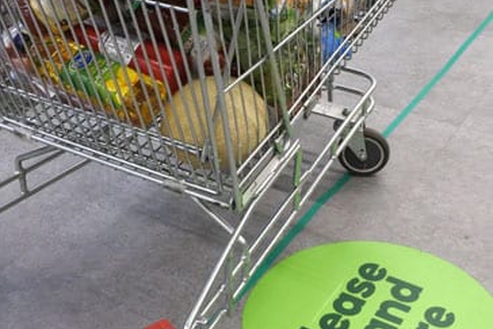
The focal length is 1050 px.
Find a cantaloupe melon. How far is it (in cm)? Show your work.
Position in the image: (201, 129)
Endpoints: (163, 117), (267, 123)
Apparent span = sqrt((267 - 163)**2 + (123 - 117)**2) = 104 px
Physical span ~ 15.5 cm
Distance = focal length * physical span / apparent span = 1050 * 15.5 / 104 = 156.5 cm
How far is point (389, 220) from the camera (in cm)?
205.3
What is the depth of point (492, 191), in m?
2.11
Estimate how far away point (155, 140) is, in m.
1.65
